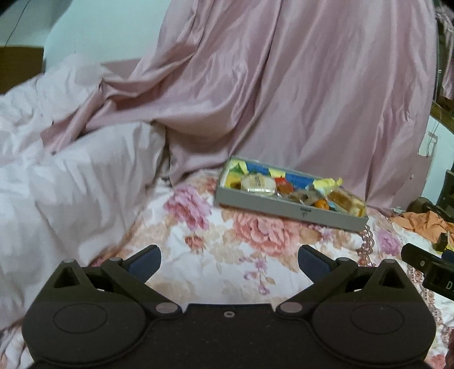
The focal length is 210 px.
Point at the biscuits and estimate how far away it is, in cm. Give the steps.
Location: (258, 183)
Endpoints: (240, 181), (275, 185)
Apparent size = sqrt((275 - 240)^2 + (185 - 181)^2) = 35 px
True size: about 7.4 cm
Depth = focal length * true size / apparent size = 210 * 7.4 / 35 = 44.4 cm
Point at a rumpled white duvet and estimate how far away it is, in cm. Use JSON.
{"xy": [57, 184], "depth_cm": 19.8}
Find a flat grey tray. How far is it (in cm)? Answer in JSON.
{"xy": [284, 206], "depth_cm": 40.3}
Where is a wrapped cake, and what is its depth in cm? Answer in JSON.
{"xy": [345, 200], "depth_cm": 43.5}
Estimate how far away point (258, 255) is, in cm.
40.0
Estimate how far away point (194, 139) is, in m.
0.538
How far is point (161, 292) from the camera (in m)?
0.268
